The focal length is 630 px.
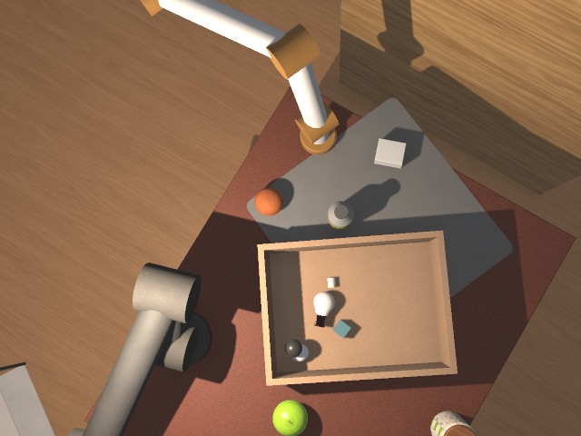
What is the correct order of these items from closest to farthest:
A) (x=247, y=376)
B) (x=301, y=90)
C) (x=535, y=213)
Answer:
(x=301, y=90) < (x=247, y=376) < (x=535, y=213)

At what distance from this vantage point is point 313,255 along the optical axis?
148.1cm

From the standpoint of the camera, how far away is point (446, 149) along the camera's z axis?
2.15 meters

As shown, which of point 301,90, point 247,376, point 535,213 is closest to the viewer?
point 301,90

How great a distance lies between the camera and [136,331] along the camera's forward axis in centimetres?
120.9

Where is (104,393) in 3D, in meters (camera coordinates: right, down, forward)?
(-0.362, 0.342, 1.232)

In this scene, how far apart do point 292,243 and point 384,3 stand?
60.5 cm

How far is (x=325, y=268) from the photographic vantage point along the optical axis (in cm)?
147.5

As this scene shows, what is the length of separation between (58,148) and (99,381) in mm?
827

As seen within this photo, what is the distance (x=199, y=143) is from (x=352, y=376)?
1155 mm

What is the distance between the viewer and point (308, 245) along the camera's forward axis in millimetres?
1367

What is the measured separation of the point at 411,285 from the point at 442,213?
18.3cm

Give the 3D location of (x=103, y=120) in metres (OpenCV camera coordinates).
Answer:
(-0.663, -0.347, 2.246)

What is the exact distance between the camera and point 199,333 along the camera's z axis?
1.45 meters

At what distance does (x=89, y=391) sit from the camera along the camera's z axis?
2132 mm

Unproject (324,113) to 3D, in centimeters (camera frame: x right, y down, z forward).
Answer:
(7.1, -21.8, 132.4)

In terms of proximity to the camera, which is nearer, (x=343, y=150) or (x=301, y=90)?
(x=301, y=90)

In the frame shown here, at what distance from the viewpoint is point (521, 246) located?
4.773 ft

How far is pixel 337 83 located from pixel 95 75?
0.86m

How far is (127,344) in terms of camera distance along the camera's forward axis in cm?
121.6

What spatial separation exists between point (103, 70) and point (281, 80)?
64.3cm
